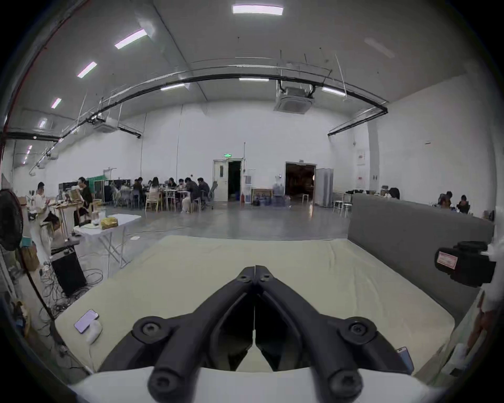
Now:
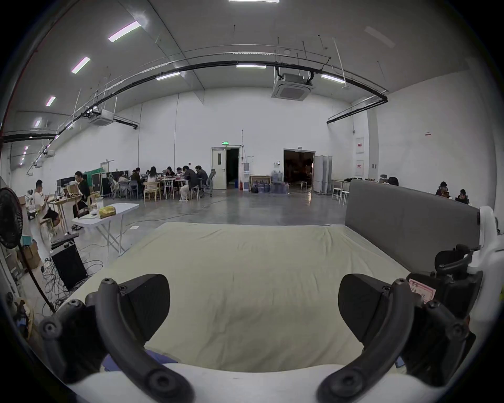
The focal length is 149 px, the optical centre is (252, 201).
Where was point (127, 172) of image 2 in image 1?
[129, 181]
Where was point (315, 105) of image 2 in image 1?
[317, 118]
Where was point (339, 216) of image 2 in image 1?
[341, 229]
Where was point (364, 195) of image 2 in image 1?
[367, 209]
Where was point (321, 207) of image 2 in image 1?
[323, 219]
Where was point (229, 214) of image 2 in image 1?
[230, 227]
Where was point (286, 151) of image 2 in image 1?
[287, 164]
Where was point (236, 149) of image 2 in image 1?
[238, 162]
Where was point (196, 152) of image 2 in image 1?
[198, 164]
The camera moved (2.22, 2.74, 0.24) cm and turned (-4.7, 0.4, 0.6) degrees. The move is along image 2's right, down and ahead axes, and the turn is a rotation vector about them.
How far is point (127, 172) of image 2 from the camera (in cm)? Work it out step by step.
In image 1: (129, 181)
Lens distortion: too large to triangulate
Estimated depth ~ 676.6 cm
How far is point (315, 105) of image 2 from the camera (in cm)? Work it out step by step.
In image 1: (317, 118)
Lens distortion: too large to triangulate
Estimated depth ~ 632.9 cm
